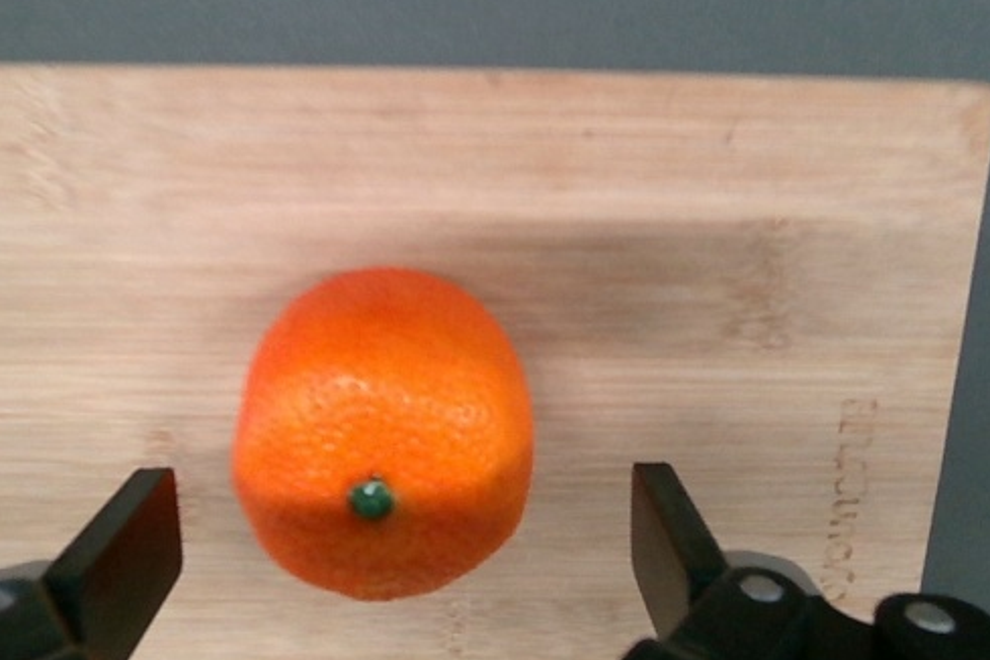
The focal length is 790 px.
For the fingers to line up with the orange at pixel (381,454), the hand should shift 0.004 m to the left.
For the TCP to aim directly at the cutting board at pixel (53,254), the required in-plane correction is 0.094 m to the left and 0.050 m up.
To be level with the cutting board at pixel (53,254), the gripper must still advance 0.042 m.
